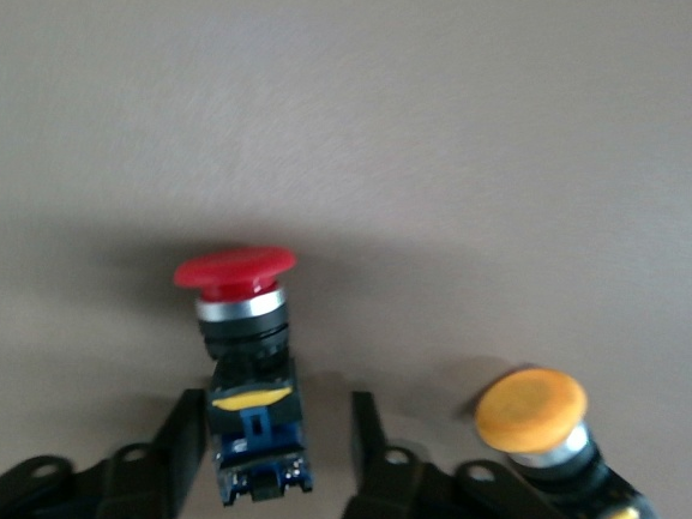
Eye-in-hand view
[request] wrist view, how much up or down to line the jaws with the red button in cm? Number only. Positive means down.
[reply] -5.4
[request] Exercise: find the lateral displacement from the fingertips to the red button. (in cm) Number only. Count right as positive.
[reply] -1.0
